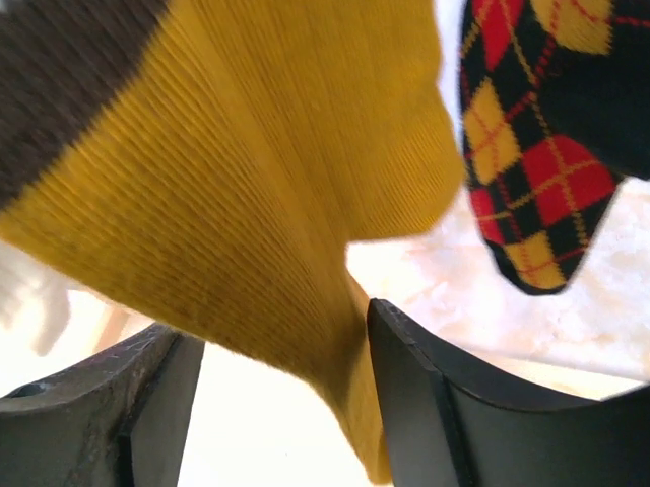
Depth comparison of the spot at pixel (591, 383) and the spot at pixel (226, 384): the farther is the spot at pixel (226, 384).
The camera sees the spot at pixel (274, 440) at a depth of 13.7 in.
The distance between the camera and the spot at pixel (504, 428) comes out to 2.2 in.
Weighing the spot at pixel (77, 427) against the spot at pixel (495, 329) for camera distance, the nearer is the spot at pixel (77, 427).
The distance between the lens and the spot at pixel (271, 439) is 13.8 in.
